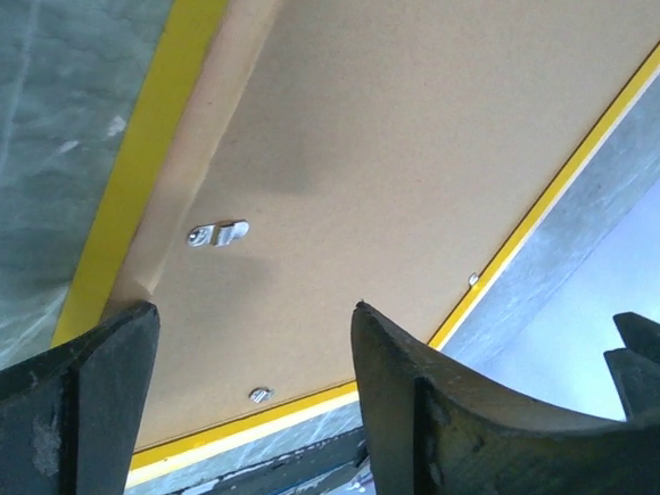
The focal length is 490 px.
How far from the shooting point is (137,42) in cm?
11.4

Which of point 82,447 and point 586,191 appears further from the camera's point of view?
point 586,191

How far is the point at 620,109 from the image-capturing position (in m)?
0.350

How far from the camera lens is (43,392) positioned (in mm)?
74

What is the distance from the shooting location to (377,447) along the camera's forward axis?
4.40 inches

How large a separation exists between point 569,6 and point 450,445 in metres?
0.234

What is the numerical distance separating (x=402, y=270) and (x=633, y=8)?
0.184 metres

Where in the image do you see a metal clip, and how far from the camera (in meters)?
(219, 234), 0.162 meters

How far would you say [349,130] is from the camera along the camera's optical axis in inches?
7.10

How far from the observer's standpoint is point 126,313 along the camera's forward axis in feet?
0.403

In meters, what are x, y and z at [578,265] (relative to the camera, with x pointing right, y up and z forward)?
(0.367, -0.028, 0.778)

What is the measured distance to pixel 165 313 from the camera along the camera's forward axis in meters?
0.169

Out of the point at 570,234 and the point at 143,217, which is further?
the point at 570,234

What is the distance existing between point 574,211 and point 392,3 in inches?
17.23

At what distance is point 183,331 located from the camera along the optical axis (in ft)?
0.600

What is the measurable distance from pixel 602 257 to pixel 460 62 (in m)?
0.726

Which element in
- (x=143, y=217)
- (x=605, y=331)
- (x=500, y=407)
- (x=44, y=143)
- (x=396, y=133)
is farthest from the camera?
(x=605, y=331)

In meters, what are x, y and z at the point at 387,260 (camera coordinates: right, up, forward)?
(0.030, -0.007, 0.267)
